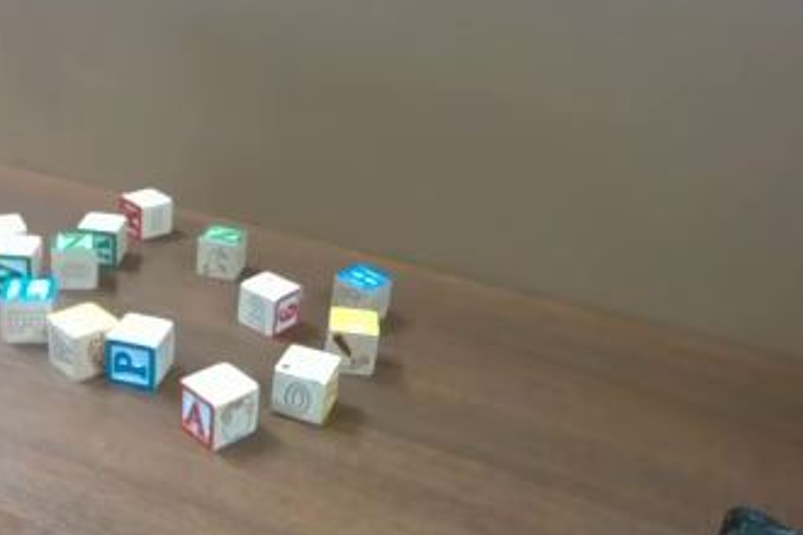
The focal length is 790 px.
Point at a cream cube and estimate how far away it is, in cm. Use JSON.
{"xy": [307, 365], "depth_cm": 42.8}
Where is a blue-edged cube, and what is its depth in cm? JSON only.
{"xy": [27, 297], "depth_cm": 46.5}
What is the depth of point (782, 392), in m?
0.523
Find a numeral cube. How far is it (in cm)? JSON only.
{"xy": [217, 390], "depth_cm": 40.1}
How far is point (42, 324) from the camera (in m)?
0.469
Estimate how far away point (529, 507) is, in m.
0.390
